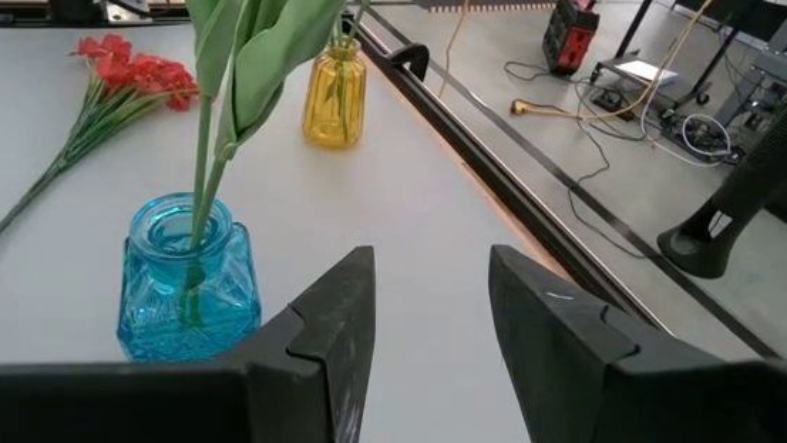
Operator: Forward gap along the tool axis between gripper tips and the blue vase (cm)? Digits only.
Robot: 10.0
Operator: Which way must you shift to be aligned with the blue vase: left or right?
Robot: left
